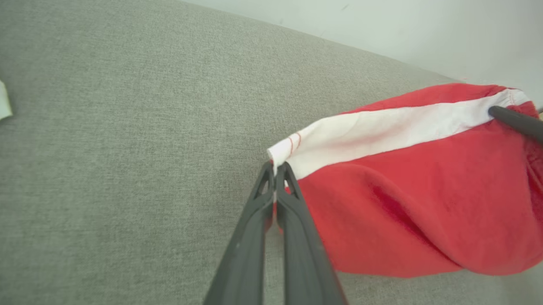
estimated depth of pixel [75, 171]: 11 cm
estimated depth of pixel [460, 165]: 19 cm
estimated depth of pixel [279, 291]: 12 cm
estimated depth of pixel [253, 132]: 16 cm
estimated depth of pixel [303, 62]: 24 cm
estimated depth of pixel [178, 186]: 13 cm
